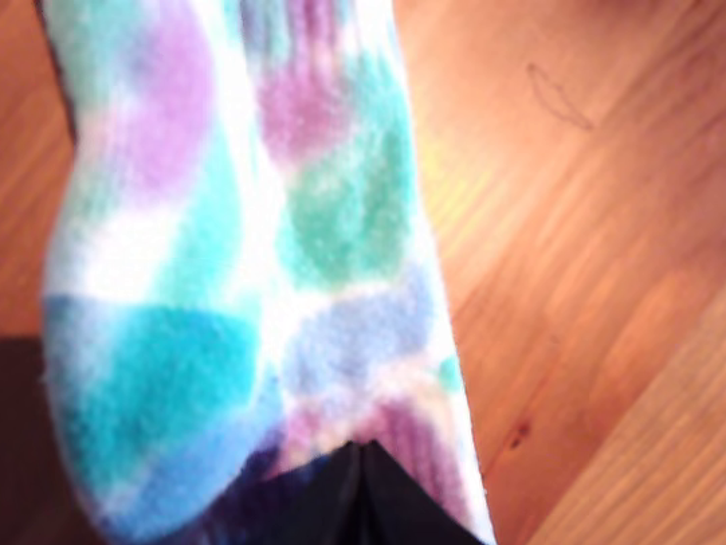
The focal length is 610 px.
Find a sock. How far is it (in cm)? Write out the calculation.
Position in the image: (246, 309)
Endpoints: (44, 297), (435, 257)
Size in the image = √((435 - 44)² + (297 - 257)²) = 393 px
Physical size ≈ 7.8 cm
Depth = focal length × physical size / size in the image = 610 × 7.8 / 393 = 12.1 cm
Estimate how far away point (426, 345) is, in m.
0.127
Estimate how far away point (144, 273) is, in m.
0.121
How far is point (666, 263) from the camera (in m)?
0.129
